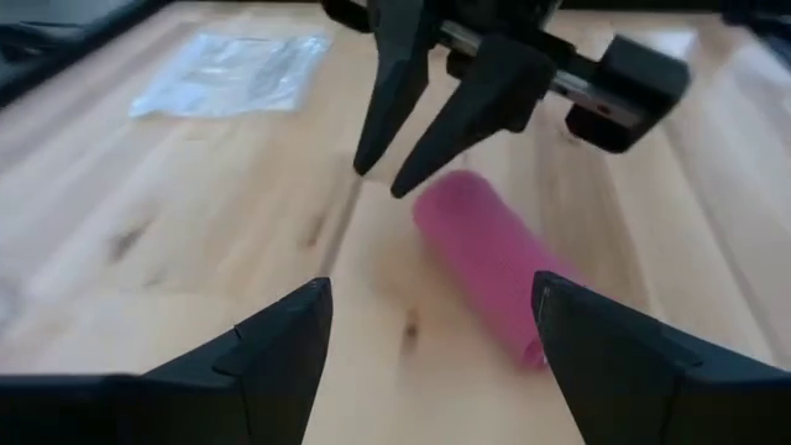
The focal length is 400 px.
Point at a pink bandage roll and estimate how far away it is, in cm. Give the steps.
Location: (492, 254)
Edges: (467, 294), (531, 233)
Apparent size = sqrt((531 - 467)**2 + (294 - 233)**2) = 88 px
Physical size ~ 4.4 cm
Depth = focal length * physical size / apparent size = 400 * 4.4 / 88 = 20.0 cm
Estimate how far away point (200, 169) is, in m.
0.301
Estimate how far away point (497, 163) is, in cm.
29.4
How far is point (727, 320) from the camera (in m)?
0.202
